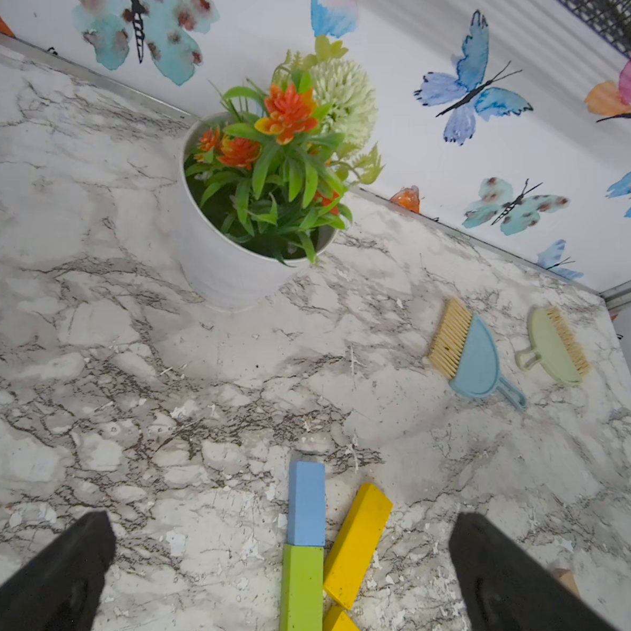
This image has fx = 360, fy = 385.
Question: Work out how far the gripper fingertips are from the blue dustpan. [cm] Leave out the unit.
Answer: 43.5

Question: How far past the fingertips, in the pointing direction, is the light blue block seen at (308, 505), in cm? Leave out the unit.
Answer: 14.0

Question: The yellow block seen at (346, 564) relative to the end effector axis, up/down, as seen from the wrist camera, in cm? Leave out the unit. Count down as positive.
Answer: 20.9

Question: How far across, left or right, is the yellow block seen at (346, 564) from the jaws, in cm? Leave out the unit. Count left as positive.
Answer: -5.6

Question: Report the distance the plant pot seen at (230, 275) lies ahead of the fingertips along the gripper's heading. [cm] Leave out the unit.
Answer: 19.2

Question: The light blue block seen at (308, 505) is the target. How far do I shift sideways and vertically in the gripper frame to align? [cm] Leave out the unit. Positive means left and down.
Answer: [-2.4, 17.3]

